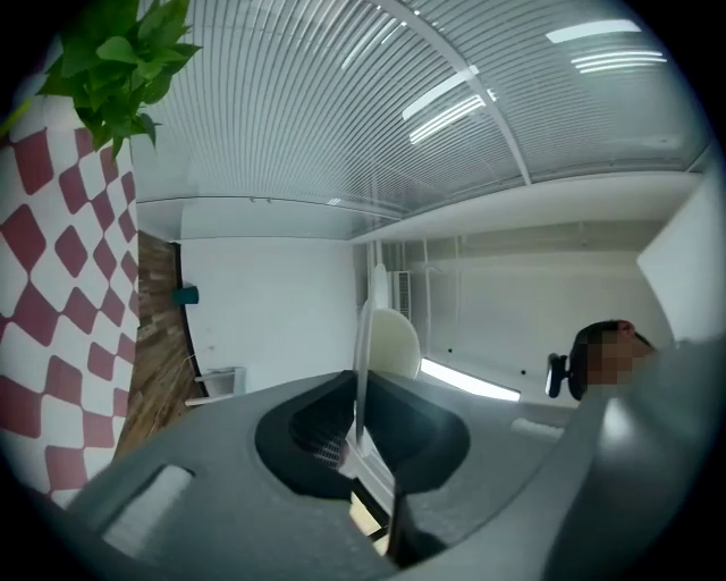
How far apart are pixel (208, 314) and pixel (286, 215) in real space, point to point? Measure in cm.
~165.6cm

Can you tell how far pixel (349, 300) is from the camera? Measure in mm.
2843mm, roughly.

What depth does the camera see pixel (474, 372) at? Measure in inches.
The camera is 78.6in from pixel (474, 372).

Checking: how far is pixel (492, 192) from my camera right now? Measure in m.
I'd estimate 0.864m.

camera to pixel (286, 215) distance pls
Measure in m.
Roughly 1.277m from the viewpoint.

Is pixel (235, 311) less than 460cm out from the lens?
yep

